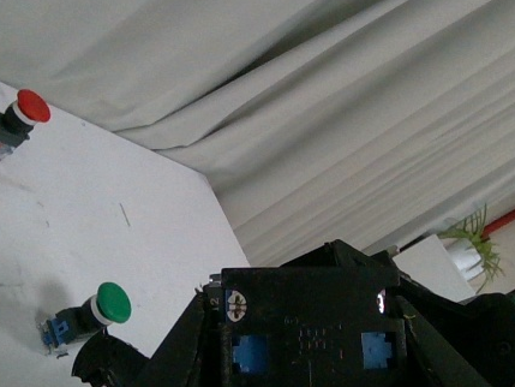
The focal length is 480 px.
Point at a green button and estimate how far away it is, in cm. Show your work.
Pixel: (113, 301)
Edges: (98, 288), (128, 318)
Size in pixels = √((128 - 98)² + (318 - 288)²) = 42 px
True size ≈ 3.8 cm
Distance = focal length × true size / size in pixels = 480 × 3.8 / 42 = 43.4 cm
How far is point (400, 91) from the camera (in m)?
0.967
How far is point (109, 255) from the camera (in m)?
0.577
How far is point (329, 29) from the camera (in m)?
0.720
